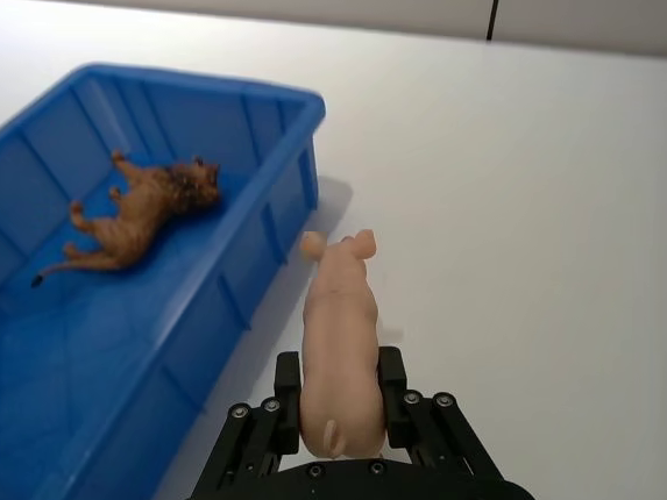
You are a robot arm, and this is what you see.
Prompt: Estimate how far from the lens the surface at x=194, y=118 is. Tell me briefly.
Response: Close to 29.3 cm.

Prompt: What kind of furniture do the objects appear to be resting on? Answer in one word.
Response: Table

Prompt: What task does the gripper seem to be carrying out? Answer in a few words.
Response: Moving toy animals

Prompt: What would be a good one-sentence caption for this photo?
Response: A black gripper holds a toy pig beside a blue bin containing a toy lion.

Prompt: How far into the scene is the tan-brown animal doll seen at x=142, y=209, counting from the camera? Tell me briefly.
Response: The camera is 26.8 cm from the tan-brown animal doll seen at x=142, y=209.

